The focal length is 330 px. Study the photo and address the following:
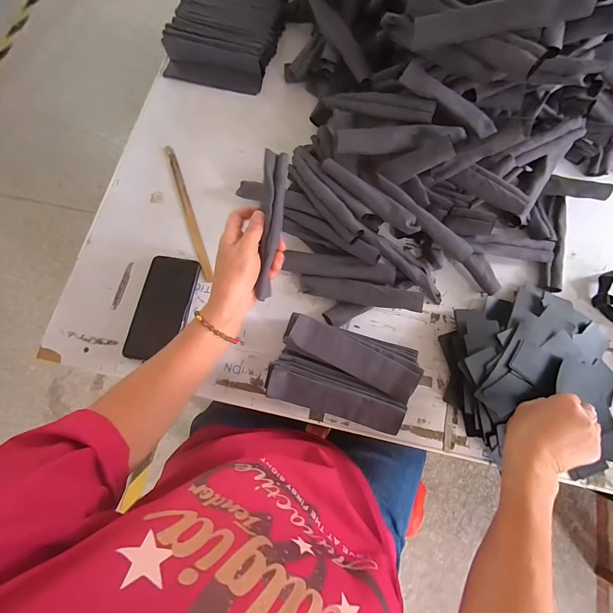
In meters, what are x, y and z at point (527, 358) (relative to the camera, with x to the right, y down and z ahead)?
(0.303, 0.070, 0.444)

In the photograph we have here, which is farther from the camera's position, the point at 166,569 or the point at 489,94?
the point at 489,94

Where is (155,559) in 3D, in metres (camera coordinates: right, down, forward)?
(-0.097, 0.162, 0.216)

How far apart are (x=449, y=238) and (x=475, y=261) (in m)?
0.064

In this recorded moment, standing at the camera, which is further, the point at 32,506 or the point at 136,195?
the point at 136,195

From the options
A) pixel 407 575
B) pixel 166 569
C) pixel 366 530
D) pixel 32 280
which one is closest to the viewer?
pixel 166 569

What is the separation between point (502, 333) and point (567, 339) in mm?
89

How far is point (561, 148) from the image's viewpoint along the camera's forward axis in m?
0.499

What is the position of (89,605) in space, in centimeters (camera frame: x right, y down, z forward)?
(-11.8, 16.3, 18.5)

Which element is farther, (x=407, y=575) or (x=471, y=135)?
(x=407, y=575)

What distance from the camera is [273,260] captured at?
1.328 ft

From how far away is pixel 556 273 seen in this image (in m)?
0.507

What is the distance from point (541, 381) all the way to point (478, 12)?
467 millimetres

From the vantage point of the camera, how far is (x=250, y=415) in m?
0.568

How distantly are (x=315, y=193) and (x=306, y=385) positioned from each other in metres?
0.286

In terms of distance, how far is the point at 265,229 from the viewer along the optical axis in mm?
404

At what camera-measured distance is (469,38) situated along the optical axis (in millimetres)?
388

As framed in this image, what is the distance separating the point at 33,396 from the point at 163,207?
43.66 inches

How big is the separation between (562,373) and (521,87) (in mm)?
411

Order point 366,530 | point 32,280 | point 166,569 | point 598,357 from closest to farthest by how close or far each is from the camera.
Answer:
point 166,569 < point 366,530 < point 598,357 < point 32,280

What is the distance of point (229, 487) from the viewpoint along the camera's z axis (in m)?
0.297

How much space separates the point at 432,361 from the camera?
19.57 inches

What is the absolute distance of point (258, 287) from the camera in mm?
401
